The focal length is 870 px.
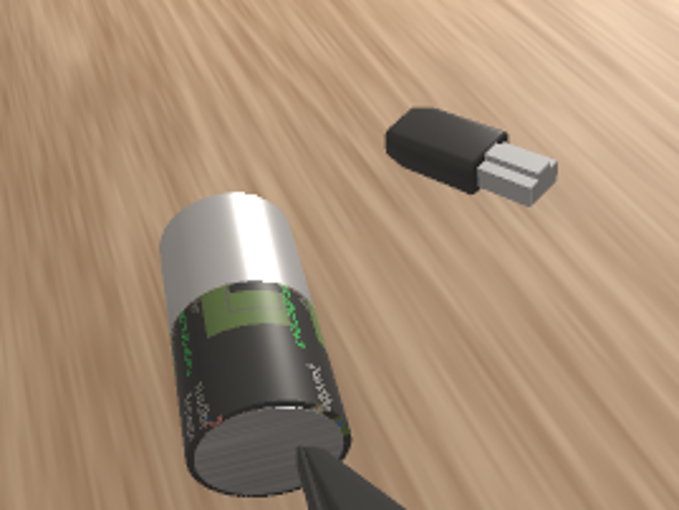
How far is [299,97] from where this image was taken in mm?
280

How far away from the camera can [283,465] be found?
0.177m

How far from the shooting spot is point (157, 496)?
0.187 metres

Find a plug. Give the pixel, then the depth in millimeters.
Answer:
(468, 155), 232 millimeters

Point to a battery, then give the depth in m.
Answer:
(246,349), 0.170 m

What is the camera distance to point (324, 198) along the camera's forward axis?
245mm

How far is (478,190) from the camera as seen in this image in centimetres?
23.8
